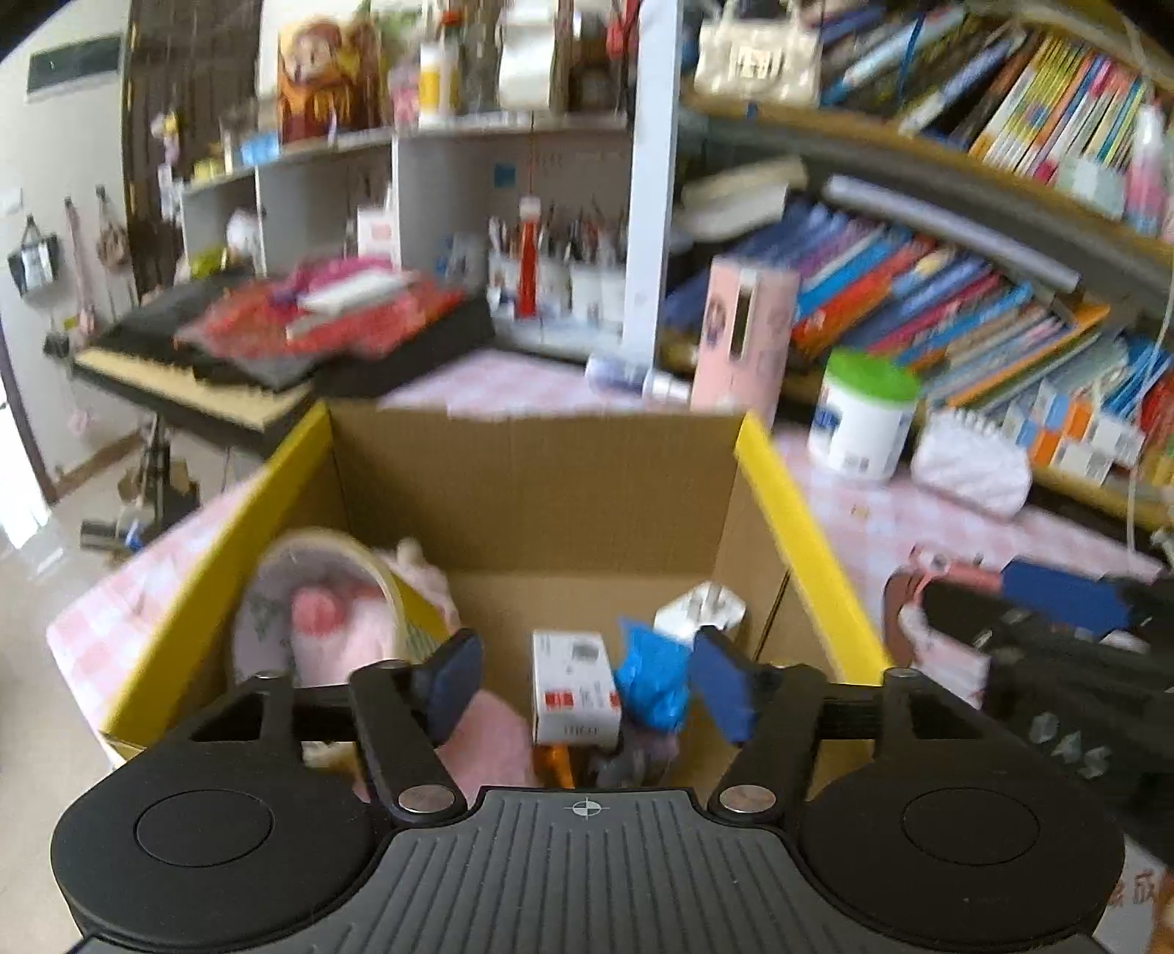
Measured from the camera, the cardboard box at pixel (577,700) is 19cm away.
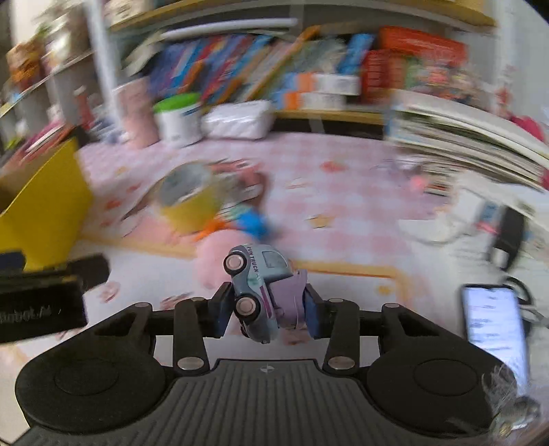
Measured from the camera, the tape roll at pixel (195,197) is 28cm away.
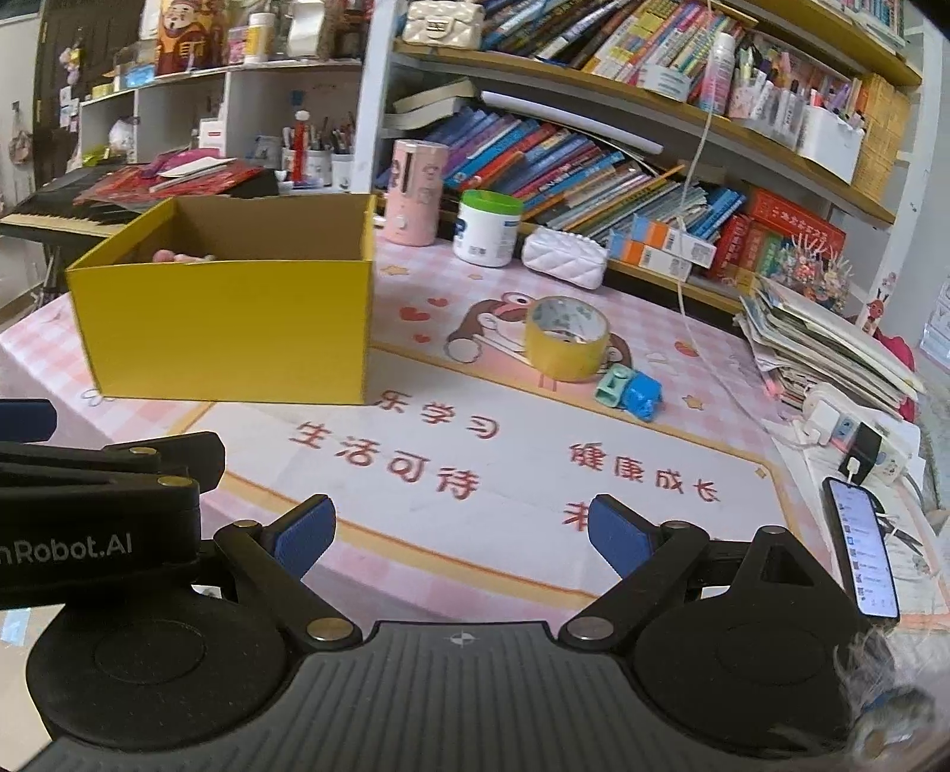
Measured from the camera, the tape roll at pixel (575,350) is 41cm away.
